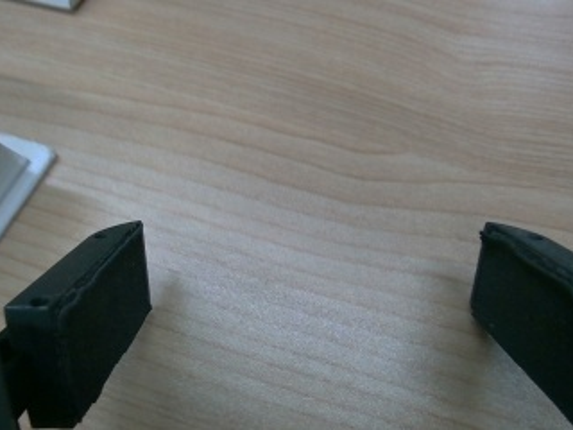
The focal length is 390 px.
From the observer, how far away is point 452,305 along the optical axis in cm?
10.5

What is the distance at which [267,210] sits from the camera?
0.116 m

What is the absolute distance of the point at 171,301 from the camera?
0.105 meters

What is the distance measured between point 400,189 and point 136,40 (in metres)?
0.112

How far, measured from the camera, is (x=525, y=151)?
12.5cm

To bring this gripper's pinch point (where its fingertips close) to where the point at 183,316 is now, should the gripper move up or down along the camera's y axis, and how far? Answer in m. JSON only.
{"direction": "down", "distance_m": 0.021}

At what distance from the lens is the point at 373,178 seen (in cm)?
12.1

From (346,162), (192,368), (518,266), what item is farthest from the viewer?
(346,162)

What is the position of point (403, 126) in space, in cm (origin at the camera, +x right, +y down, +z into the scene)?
(3.9, -2.9, 12.9)

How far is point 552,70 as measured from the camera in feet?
0.457

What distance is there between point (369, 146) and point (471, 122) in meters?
0.036

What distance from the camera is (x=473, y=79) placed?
138 millimetres

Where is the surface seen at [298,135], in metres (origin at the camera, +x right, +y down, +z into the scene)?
(0.004, -0.026, 0.128)

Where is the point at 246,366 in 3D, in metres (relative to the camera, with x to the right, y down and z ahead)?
(-0.010, 0.038, 0.098)

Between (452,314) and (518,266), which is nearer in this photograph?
(518,266)

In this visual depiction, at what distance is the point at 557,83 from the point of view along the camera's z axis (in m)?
0.137

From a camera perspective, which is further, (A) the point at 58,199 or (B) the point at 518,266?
(A) the point at 58,199

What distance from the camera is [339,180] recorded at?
12.1 centimetres

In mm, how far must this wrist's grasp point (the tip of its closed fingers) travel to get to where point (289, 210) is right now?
10

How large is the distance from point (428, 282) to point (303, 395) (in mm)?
45

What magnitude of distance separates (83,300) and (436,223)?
0.310 ft

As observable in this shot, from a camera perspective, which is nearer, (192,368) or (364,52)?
(192,368)

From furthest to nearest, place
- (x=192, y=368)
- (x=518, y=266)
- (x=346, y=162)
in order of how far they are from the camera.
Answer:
(x=346, y=162)
(x=192, y=368)
(x=518, y=266)

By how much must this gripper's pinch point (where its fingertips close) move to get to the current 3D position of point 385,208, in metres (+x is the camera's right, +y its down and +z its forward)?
(0.024, -0.008, 0.005)

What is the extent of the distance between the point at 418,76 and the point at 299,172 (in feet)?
0.190

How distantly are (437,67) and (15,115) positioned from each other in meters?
0.149

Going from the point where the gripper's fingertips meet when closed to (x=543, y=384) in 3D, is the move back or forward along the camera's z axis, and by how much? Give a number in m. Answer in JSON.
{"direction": "back", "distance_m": 0.043}
